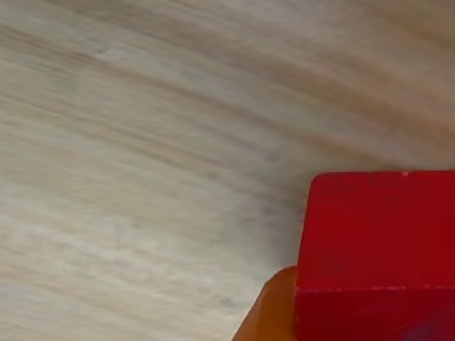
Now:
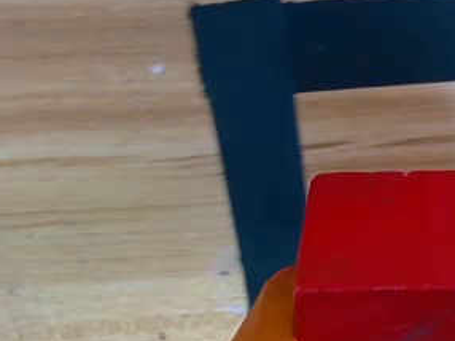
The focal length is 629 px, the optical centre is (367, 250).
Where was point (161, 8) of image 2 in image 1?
out of view
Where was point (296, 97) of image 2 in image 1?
out of view
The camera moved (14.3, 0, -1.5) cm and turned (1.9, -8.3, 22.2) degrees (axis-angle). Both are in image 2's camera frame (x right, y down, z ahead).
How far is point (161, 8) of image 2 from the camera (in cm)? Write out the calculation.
Same point in image 1: out of view, so can't triangulate
Depth ≈ 13.2 cm
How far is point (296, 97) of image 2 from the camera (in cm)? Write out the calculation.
Same point in image 1: out of view, so can't triangulate
Depth ≈ 14.5 cm
